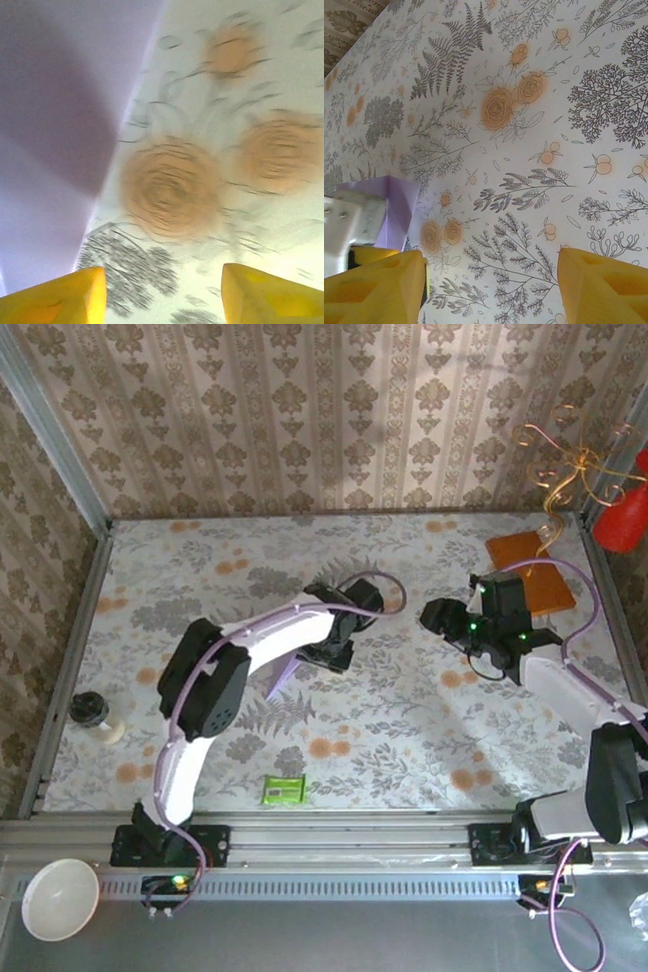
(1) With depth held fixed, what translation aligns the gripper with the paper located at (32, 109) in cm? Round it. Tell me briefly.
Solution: Roughly 5 cm to the left and 5 cm up.
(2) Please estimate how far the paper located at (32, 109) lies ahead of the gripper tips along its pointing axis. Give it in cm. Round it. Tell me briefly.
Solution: 4 cm along the approach axis.
